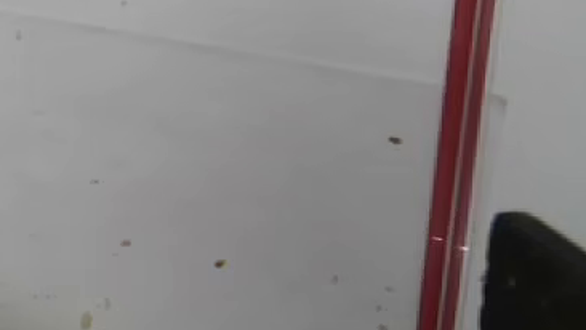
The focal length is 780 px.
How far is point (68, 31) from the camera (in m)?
0.23
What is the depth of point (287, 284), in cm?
23.2
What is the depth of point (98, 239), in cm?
23.8
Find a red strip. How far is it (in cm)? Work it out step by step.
Position in the image: (471, 80)
Edge pixels: (445, 89), (486, 94)
Size in the image = sqrt((486 - 445)**2 + (94 - 89)**2) = 41 px
True size ~ 1.1 cm
Distance = focal length * true size / size in the image = 780 * 1.1 / 41 = 20.9 cm
